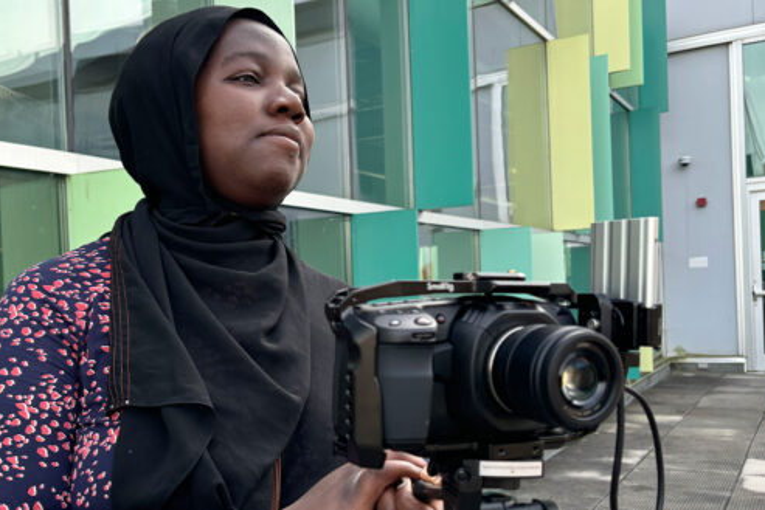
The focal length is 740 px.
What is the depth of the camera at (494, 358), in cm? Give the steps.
Opposite edges: (335, 370), (656, 348)
Physical size ≈ 37.4 cm
Apparent size = √((656 − 335)² + (370 − 348)²) = 322 px
Distance = focal length × physical size ÷ apparent size = 740 × 37.4 ÷ 322 = 86.0 cm
